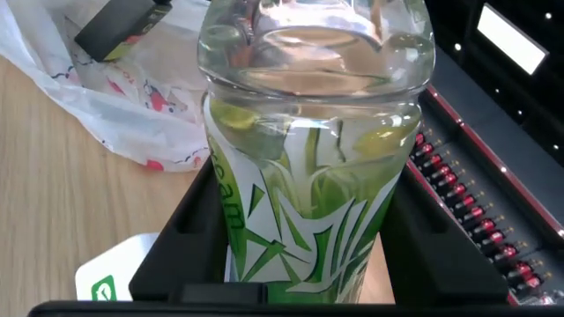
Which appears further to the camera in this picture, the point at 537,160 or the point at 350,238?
the point at 537,160

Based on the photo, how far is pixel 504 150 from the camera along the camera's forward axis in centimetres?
147.7

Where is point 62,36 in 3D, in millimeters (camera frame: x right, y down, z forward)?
(-229, -129, 302)

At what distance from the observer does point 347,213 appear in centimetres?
8.2

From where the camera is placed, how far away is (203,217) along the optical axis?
85 millimetres

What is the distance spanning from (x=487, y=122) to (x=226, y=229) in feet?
6.115

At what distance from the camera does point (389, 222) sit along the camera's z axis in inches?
3.78

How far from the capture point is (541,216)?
1.320 m

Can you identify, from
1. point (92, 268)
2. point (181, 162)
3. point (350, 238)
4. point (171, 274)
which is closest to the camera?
point (171, 274)

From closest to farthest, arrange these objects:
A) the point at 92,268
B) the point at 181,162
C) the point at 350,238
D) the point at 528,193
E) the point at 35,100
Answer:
the point at 350,238, the point at 92,268, the point at 35,100, the point at 181,162, the point at 528,193

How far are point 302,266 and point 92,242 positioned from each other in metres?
0.188

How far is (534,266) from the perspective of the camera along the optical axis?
1327 mm

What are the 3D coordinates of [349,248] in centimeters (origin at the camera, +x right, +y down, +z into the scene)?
(2.2, 2.8, 8.9)

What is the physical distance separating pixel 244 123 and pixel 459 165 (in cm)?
173.1

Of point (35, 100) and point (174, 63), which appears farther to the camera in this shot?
point (174, 63)

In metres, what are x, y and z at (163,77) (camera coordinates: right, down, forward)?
(-0.171, -0.120, 0.424)

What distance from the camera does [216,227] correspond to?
3.24 inches

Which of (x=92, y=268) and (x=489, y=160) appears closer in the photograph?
(x=92, y=268)

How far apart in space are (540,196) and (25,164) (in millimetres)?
1847

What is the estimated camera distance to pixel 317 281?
0.093 metres

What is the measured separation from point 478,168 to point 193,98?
1.565 meters

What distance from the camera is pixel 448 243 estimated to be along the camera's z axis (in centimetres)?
7.5

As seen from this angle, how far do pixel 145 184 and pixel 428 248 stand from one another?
27.1 cm
